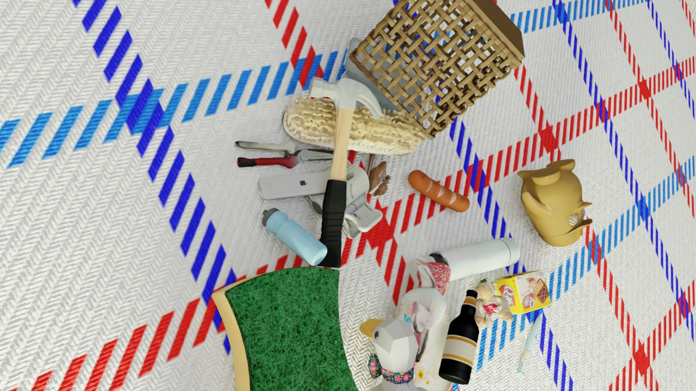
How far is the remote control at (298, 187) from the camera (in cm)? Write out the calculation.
Edge pixels: (259, 188), (328, 179)
Actual size parallel to the image plane ≈ 12.2 cm
Apparent size = √((328 − 259)² + (188 − 179)²) = 70 px
Focal length ≈ 500 px
Depth = focal length × actual size ÷ apparent size = 500 × 12.2 ÷ 70 = 87.1 cm
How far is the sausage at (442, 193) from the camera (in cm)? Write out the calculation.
Edge pixels: (408, 175), (467, 209)
Actual size parallel to the image plane ≈ 14.6 cm
Apparent size = √((467 − 408)² + (209 − 175)²) = 68 px
Depth = focal length × actual size ÷ apparent size = 500 × 14.6 ÷ 68 = 107.4 cm
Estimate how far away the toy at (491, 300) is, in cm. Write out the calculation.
Edge pixels: (485, 278), (485, 327)
Actual size parallel to the image plane ≈ 10.4 cm
Apparent size = 327 − 278 = 49 px
Depth = focal length × actual size ÷ apparent size = 500 × 10.4 ÷ 49 = 106.1 cm
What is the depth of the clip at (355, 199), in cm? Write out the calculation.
Edge pixels: (315, 212), (367, 175)
Actual size parallel to the image plane ≈ 11.9 cm
Apparent size = √((367 − 315)² + (212 − 175)²) = 64 px
Depth = focal length × actual size ÷ apparent size = 500 × 11.9 ÷ 64 = 93.0 cm
